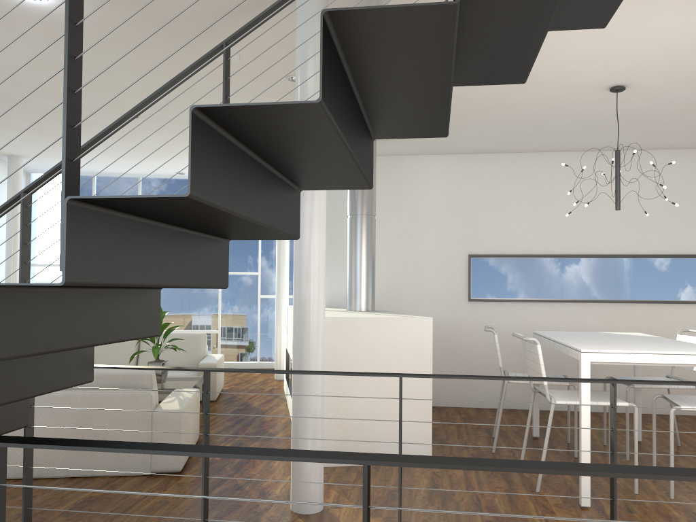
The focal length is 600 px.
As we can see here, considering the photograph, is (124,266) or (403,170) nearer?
(124,266)

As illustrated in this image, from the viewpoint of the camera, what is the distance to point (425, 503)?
2.81 m

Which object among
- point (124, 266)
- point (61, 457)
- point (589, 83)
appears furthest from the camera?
point (589, 83)

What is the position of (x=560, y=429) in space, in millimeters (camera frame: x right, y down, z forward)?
(1550, 1112, 4397)

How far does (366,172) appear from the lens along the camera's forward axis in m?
1.78

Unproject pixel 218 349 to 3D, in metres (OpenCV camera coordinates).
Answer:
(-1.64, 0.93, 7.65)

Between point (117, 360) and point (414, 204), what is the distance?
10.4 feet

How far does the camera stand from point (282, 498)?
2.87 meters

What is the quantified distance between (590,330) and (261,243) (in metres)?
4.26

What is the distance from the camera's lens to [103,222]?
1277 mm

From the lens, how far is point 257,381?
6575mm

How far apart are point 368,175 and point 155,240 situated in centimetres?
67

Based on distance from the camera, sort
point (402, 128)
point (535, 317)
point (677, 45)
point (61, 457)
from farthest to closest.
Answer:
point (535, 317) > point (61, 457) > point (677, 45) > point (402, 128)

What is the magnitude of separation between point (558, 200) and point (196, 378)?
336 centimetres

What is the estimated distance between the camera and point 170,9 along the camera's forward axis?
304cm

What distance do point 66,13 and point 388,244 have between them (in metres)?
4.27

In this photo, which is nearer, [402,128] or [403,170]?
[402,128]

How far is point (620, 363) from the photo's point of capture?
2.80 meters

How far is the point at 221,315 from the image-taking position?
7.69 metres

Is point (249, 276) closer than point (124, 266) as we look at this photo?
No

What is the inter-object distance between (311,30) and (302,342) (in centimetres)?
141

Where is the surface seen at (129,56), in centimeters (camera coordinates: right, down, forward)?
(-133, -134, 366)

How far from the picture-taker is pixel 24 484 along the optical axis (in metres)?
2.21
